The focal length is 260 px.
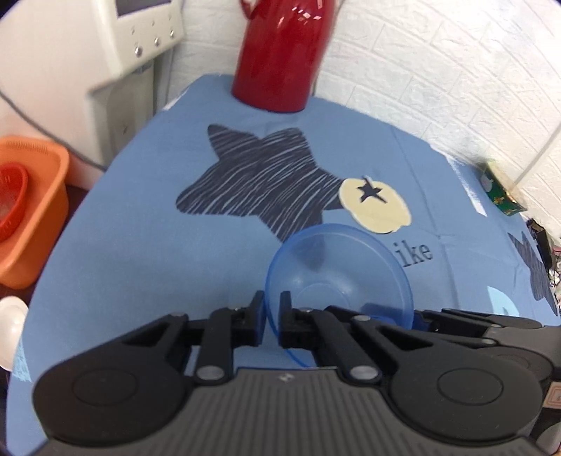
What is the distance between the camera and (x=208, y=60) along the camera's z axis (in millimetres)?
422

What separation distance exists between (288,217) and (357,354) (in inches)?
7.90

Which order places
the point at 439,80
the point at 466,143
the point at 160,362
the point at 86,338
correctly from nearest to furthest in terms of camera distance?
1. the point at 160,362
2. the point at 86,338
3. the point at 439,80
4. the point at 466,143

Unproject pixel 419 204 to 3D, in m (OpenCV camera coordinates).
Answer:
(0.190, -0.042, 0.352)

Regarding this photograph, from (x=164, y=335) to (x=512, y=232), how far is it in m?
0.66

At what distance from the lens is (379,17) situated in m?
0.33

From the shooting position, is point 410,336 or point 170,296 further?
point 170,296

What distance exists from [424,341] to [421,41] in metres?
0.54

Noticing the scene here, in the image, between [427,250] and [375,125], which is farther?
[375,125]

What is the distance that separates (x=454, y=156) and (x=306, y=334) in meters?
0.65

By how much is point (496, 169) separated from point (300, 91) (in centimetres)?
52.4

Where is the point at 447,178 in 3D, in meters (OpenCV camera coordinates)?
(0.313, -0.110, 0.448)

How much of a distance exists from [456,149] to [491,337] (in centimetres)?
59.1

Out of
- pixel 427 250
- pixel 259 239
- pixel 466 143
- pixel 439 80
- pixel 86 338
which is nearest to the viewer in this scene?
pixel 86 338

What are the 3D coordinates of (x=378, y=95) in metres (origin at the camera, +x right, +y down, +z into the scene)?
(0.182, -0.285, 0.467)

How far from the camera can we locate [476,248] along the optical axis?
0.34m

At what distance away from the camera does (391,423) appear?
41mm

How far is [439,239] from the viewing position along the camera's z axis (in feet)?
1.05

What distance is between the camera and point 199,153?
0.28 meters

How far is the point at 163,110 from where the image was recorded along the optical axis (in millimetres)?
320

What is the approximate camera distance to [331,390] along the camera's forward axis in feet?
0.17

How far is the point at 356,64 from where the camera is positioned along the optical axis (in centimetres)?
42.0

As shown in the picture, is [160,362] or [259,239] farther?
[259,239]
